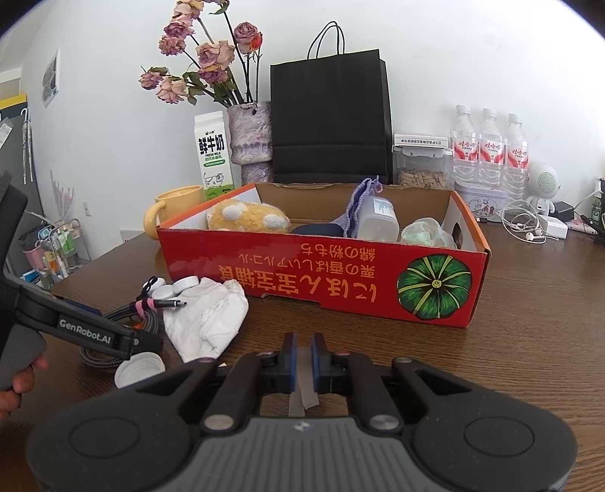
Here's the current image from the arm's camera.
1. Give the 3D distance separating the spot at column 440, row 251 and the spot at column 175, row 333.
Straight-line distance, the spot at column 440, row 251 to the spot at column 175, row 333: 218 mm.
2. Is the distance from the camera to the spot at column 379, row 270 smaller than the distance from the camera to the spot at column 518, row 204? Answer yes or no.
yes
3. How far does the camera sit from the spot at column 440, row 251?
The spot at column 440, row 251 sits 183 mm from the camera.
